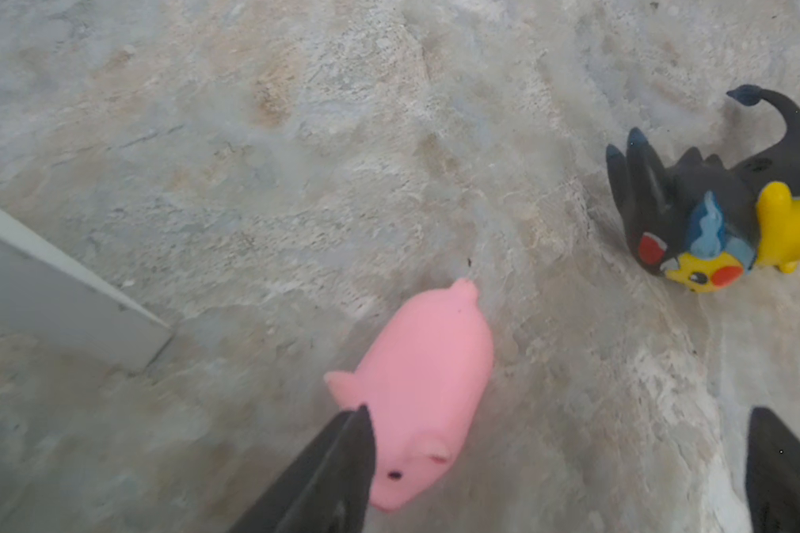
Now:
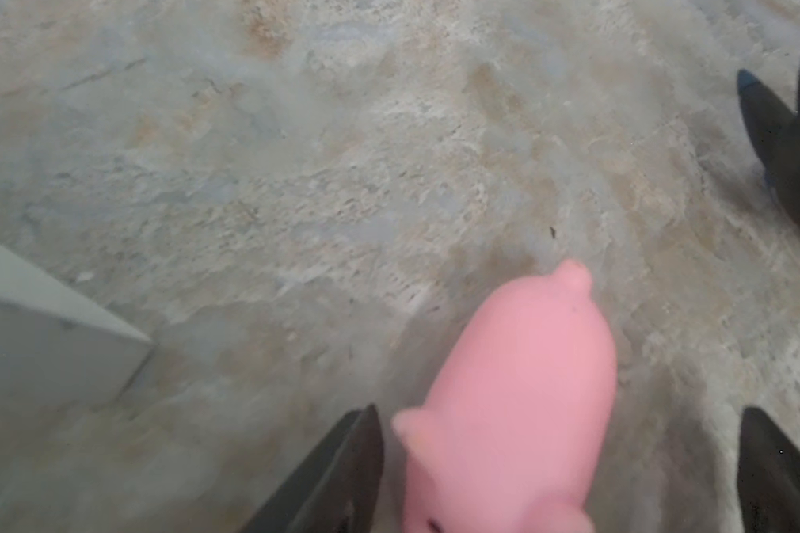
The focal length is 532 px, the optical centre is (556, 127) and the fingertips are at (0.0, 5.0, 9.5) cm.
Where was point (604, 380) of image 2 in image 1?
[480, 361]
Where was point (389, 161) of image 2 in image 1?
[353, 206]
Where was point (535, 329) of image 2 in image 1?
[430, 323]
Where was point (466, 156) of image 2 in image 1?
[411, 203]
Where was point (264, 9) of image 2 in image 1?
[271, 89]
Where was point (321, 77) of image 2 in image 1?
[309, 141]
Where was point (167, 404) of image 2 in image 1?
[179, 375]
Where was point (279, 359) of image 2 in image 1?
[260, 347]
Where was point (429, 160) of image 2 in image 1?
[383, 206]
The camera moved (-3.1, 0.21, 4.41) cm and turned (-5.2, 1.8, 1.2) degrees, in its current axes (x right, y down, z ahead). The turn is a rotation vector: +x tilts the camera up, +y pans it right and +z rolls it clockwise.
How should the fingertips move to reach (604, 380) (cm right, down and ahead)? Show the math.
Match in image 1: (480, 361)
Lens distortion: small
Corrected for the turn = (480, 361) rotated by (5.2, -1.8, -1.2) degrees = (470, 308)
Disparity in x = 470 - 604 = -134 px
Pixels from centre = 470 - 556 = -86 px
Depth = (focal length * move right - pixels from centre * move ahead) / disparity = (532 * (-3.1) - (-86) * 4.41) / (-134) = (-1649.2 - (-379.26)) / (-134) = -1269.94 / (-134) = 9.5 cm
Right of the camera: about 0.9 cm
Down from the camera: about 4.2 cm
From the fingertips = (right, down, depth) - fingertips = (0.9, 4.2, 9.5) - (0.0, 5.0, 9.5) = (0.9, -0.8, 0.0) cm
Between the fingers? yes
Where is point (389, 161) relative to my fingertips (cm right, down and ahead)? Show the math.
Match in image 1: (353, 206)
Lens distortion: small
Corrected for the turn = (353, 206) rotated by (5.2, -1.8, -1.2) degrees = (337, 162)
Disparity in x = 337 - 389 = -52 px
Pixels from centre = 337 - 556 = -219 px
Depth = (focal length * move right - pixels from centre * move ahead) / disparity = (532 * (-3.1) - (-219) * 4.41) / (-52) = (-1649.2 - (-965.79)) / (-52) = -683.41 / (-52) = 13.1 cm
Right of the camera = (x - centre x) * depth / focal length = (389 - 556) * 13.1 / 532 = -4.1 cm
Down from the camera = (y - centre y) * depth / focal length = (161 - 127) * 13.1 / 532 = 0.8 cm
From the fingertips = (right, down, depth) - fingertips = (-4.1, 0.8, 13.1) - (0.0, 5.0, 9.5) = (-4.1, -4.2, 3.6) cm
Between the fingers? no
